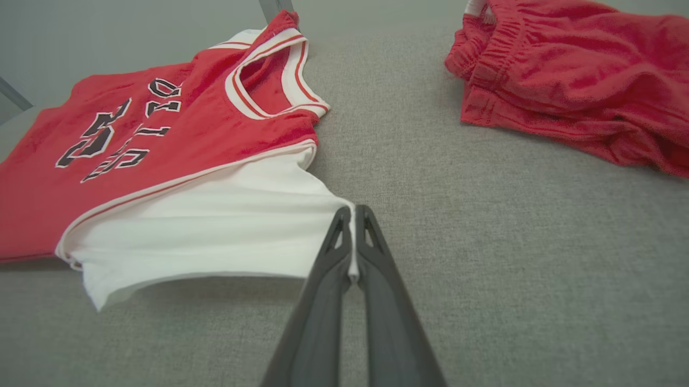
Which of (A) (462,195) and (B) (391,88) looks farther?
(B) (391,88)

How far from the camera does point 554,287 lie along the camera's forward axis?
4.84 inches

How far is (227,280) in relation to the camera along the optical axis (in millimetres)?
156

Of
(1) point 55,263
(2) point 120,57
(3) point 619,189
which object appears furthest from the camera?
(2) point 120,57

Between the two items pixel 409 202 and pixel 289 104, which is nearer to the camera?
pixel 409 202

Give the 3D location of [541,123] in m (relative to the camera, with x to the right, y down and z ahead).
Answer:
(0.126, -0.044, 0.167)

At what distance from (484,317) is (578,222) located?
0.07 meters

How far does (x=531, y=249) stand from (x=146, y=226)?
0.663 ft

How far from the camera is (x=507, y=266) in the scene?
13.2 centimetres

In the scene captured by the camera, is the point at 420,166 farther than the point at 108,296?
Yes

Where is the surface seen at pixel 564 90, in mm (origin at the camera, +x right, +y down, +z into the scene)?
(127, -58, 149)

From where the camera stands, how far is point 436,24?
321 millimetres

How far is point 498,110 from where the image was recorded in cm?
17.6

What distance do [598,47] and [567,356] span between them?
19.0cm

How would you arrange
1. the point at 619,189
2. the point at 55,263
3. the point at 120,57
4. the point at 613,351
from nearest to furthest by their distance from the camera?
1. the point at 613,351
2. the point at 619,189
3. the point at 55,263
4. the point at 120,57

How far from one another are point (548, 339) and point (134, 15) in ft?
3.19

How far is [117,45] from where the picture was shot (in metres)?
0.72

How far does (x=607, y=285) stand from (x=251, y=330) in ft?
0.58

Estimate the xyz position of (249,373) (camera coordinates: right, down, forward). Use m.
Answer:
(-0.046, 0.090, 0.129)

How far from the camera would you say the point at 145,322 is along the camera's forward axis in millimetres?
153

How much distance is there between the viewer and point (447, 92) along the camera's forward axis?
219 mm

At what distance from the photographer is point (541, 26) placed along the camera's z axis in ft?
0.55

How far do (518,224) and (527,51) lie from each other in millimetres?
103
